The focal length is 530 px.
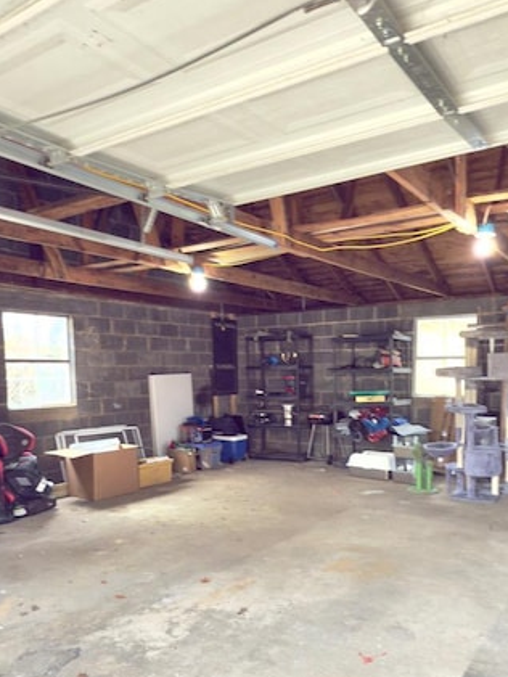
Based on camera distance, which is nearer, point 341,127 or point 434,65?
point 434,65

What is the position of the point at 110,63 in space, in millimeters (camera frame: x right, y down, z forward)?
(-422, -801, 1741)

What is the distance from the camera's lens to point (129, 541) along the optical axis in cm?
435

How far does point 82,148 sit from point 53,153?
121 millimetres

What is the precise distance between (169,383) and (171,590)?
15.8ft

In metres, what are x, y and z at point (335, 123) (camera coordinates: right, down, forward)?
(0.32, -0.79, 2.11)

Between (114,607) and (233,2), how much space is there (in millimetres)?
3040

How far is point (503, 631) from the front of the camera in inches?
101

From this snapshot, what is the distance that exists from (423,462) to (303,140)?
4849 millimetres

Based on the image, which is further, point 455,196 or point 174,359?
point 174,359

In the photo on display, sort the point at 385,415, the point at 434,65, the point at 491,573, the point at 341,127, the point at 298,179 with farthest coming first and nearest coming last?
the point at 385,415, the point at 491,573, the point at 298,179, the point at 341,127, the point at 434,65

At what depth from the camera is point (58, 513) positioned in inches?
212

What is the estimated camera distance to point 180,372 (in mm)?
8267

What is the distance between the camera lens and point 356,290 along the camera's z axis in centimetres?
795

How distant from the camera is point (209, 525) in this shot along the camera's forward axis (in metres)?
4.76

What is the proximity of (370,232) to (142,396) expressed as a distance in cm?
433

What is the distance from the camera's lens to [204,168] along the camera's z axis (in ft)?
8.31

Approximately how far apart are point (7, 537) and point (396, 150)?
439 cm

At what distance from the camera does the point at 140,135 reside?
2.17 m

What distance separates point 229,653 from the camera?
2.44 m

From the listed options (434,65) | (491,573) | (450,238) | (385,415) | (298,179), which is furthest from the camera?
(385,415)

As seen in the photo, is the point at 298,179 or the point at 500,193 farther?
the point at 500,193

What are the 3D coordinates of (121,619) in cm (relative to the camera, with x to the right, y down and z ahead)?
(-76, 163, 287)
